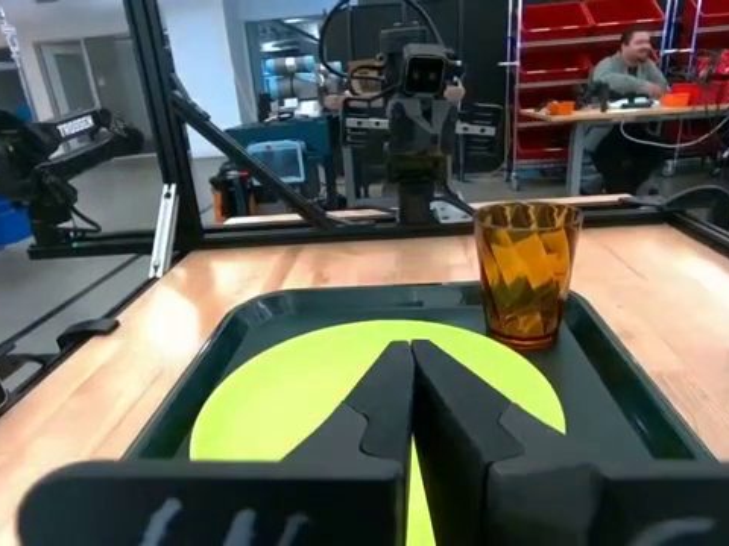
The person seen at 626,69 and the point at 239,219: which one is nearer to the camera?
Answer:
The point at 239,219
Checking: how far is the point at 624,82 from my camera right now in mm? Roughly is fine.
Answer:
2821 millimetres
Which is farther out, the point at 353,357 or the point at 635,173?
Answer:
The point at 635,173
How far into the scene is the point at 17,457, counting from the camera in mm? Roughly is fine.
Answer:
338 millimetres
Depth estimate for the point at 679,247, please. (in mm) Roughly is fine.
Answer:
604 millimetres
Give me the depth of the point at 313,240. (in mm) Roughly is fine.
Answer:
735 millimetres
